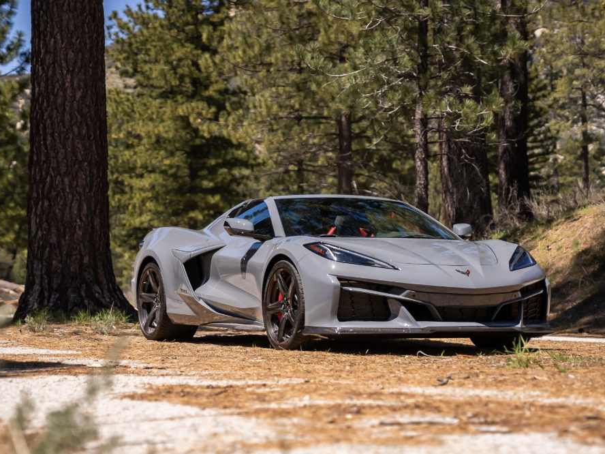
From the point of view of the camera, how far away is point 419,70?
44.5ft

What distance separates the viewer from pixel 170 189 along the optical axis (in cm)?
3440

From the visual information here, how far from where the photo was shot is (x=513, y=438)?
105 inches

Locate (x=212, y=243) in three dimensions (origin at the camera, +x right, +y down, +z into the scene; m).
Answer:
(-0.82, 0.15, 7.63)

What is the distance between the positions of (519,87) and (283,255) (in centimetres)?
1147

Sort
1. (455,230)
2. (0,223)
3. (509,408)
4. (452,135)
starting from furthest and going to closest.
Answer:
(0,223)
(452,135)
(455,230)
(509,408)

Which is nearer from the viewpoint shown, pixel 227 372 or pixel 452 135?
pixel 227 372

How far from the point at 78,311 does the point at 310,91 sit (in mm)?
12294

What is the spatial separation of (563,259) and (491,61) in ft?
11.9

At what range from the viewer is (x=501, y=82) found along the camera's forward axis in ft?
54.0

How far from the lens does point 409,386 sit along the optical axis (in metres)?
4.03

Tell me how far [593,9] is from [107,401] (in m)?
20.5

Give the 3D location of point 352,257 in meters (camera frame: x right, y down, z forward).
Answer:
(0.37, 0.22, 6.15)

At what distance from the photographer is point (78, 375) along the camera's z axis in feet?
14.7

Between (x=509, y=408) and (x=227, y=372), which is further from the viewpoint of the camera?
(x=227, y=372)

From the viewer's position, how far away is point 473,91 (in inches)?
644

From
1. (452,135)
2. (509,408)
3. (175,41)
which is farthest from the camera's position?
(175,41)

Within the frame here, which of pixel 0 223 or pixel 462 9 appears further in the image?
pixel 0 223

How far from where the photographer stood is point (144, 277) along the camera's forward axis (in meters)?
8.52

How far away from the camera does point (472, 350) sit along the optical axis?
6.66m

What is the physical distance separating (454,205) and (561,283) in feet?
13.5

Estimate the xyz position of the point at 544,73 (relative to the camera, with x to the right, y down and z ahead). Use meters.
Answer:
(13.54, -8.57, 46.41)

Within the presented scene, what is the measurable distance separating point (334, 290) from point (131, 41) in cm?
2890
